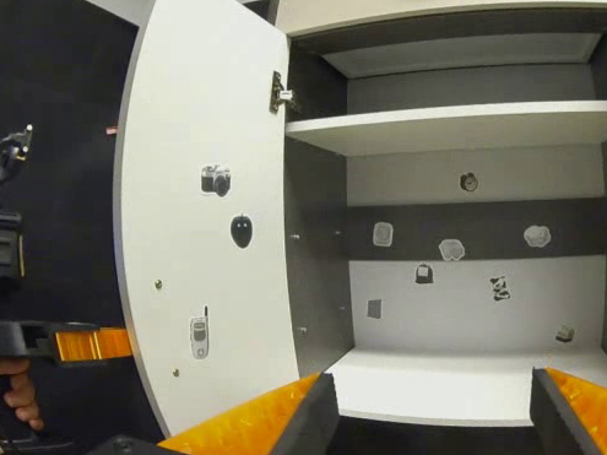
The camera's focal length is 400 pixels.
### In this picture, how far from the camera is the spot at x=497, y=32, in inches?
About 17.5 inches.

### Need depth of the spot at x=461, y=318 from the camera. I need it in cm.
70.5 centimetres from the camera.

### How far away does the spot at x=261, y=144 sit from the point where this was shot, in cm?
It's about 46.8 centimetres away.

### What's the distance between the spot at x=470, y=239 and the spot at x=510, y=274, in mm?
About 109 millimetres, straight-line.

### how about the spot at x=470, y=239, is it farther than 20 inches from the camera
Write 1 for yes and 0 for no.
1

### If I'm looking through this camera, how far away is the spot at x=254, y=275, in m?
Somewhere near 0.459 metres.

